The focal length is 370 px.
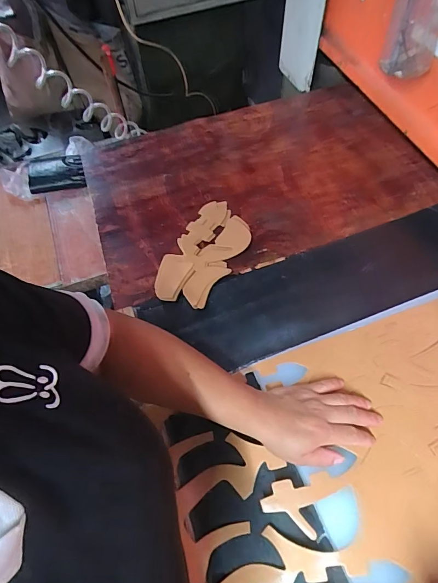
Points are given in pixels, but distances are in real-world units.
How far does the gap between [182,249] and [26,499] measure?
47.2cm

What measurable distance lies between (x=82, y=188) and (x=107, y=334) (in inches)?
30.94

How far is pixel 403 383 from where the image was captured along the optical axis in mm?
453

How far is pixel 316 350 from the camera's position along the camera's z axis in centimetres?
48.7

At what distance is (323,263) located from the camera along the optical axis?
59.0 cm

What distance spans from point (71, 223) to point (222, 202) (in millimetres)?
486

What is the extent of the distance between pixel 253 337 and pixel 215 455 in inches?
6.48

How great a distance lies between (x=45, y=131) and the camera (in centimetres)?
192.4

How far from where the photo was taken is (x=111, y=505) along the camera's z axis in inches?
8.74

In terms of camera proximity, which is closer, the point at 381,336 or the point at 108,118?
the point at 381,336

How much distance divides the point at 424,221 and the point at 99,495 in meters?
0.62

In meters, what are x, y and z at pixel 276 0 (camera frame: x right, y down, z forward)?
(0.218, -1.113, 1.401)

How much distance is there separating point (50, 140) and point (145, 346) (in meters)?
1.93

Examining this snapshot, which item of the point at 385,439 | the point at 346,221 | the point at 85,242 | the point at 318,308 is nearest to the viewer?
the point at 385,439

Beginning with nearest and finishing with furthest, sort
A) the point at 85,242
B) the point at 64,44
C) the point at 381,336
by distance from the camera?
1. the point at 381,336
2. the point at 85,242
3. the point at 64,44

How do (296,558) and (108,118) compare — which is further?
(108,118)

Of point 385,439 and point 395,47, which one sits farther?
point 395,47

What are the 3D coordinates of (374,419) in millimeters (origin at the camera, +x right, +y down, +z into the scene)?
(182, 150, 430)

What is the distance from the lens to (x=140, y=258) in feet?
2.07

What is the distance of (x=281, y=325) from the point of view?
21.18 inches

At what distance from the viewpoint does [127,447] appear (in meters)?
0.25

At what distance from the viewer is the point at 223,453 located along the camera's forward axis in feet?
1.49

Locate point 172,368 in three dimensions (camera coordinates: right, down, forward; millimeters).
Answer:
(-50, 83, 394)
